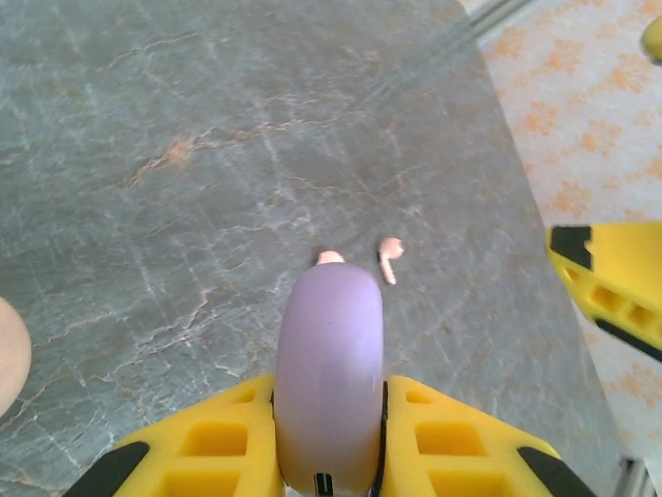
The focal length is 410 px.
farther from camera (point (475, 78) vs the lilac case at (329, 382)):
Point (475, 78).
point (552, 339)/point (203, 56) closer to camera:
Point (203, 56).
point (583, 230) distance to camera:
16.1 cm.
